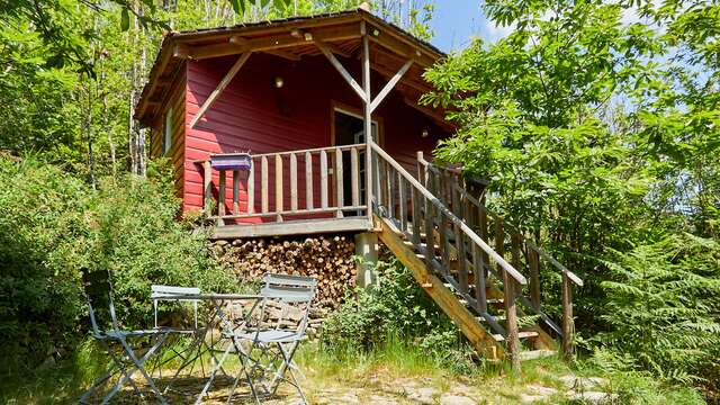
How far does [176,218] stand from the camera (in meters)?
7.34

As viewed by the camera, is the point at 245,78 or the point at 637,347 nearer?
the point at 637,347

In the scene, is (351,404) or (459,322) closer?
(351,404)

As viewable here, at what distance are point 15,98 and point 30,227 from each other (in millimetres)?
5801

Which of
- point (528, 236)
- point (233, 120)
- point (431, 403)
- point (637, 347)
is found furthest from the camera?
point (233, 120)

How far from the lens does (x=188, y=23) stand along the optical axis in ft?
50.6

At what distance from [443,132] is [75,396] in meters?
8.79

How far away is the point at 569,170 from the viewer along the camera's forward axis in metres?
4.87

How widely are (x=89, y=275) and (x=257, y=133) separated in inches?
183

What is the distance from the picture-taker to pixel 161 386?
170 inches

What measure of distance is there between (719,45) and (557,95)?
5.09ft

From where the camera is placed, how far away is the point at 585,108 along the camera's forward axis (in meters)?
6.03

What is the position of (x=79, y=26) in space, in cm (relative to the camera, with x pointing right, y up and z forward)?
(-433, 271, 759)

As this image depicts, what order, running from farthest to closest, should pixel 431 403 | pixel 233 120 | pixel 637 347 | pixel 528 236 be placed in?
pixel 233 120
pixel 528 236
pixel 637 347
pixel 431 403

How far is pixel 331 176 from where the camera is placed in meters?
8.94

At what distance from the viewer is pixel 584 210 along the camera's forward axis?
550 centimetres

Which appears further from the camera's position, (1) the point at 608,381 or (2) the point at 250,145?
(2) the point at 250,145

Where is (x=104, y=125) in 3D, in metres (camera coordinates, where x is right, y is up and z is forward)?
(-7.40, 2.23, 14.25)

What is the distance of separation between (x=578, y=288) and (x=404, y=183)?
237 cm

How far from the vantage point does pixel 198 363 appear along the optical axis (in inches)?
204

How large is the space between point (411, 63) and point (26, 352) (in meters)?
5.73

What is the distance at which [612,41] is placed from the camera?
510 cm

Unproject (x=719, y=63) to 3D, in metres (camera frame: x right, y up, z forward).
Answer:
(3.88, 1.50, 5.32)
